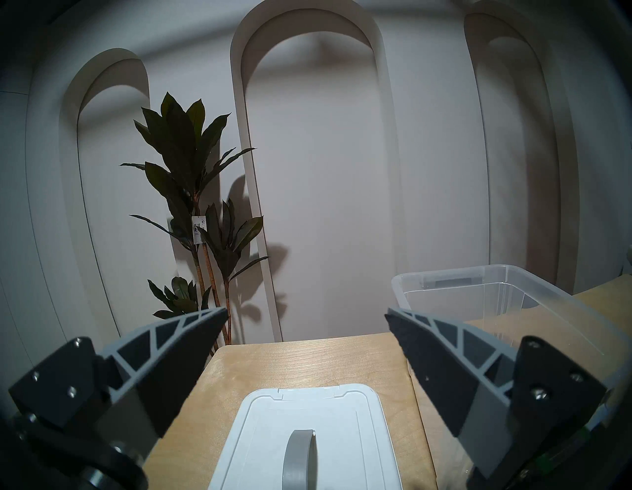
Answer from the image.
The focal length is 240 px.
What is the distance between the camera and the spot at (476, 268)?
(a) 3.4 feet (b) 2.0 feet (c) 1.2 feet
c
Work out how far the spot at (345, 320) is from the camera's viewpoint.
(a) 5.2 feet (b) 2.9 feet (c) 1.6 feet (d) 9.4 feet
a
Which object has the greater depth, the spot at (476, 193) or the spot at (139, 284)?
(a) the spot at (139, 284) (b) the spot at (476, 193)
a
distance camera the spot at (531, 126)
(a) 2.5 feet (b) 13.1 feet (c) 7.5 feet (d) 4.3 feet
d
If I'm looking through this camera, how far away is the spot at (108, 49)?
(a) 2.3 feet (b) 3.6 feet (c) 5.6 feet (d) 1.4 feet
b
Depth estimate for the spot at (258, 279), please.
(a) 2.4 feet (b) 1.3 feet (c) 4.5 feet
c
